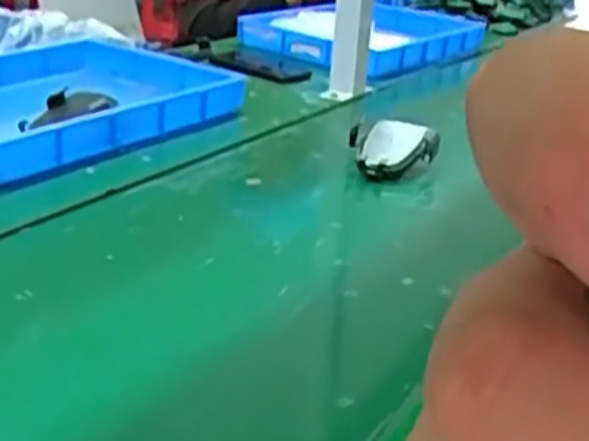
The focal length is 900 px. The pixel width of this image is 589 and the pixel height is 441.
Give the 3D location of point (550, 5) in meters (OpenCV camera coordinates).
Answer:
(0.499, -0.421, 1.771)

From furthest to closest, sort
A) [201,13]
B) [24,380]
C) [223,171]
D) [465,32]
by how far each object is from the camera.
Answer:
1. [201,13]
2. [465,32]
3. [223,171]
4. [24,380]

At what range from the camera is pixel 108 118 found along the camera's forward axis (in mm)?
892

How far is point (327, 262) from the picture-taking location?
746 millimetres

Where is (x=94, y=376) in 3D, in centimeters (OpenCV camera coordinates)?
(-12.5, 9.8, 55.8)

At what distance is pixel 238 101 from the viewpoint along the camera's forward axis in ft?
3.543

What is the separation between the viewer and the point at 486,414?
0.332 ft

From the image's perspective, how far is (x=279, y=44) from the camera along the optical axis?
51.64 inches

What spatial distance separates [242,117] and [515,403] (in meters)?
1.008

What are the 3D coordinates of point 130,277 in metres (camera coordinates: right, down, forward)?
(-0.126, 0.044, 0.690)

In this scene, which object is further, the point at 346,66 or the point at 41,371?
the point at 346,66

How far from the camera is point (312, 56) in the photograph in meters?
1.274

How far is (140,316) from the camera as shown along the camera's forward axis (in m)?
0.636

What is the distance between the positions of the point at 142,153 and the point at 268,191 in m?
0.157

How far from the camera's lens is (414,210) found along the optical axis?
0.855 metres

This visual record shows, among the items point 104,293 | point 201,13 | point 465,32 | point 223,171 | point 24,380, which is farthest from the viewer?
point 201,13

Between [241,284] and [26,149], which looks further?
[26,149]

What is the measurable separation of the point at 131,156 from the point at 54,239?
0.657 feet

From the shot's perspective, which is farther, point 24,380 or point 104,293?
point 104,293

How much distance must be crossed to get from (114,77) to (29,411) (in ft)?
2.316

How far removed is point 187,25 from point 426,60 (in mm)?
469

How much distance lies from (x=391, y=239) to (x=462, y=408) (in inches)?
27.81

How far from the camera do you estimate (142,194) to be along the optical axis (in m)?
0.840
